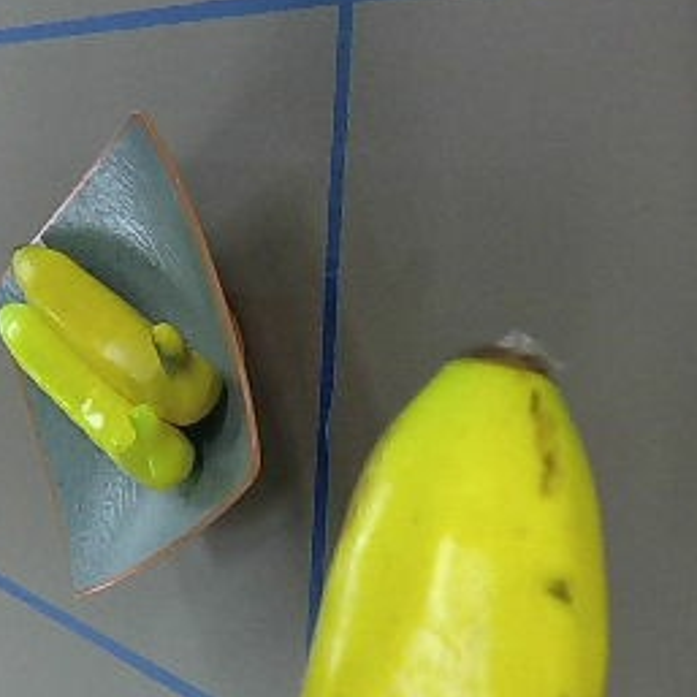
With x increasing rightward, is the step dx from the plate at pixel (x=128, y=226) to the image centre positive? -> yes
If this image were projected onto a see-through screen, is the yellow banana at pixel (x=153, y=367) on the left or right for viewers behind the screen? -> right
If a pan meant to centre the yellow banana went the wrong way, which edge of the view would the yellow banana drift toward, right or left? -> left
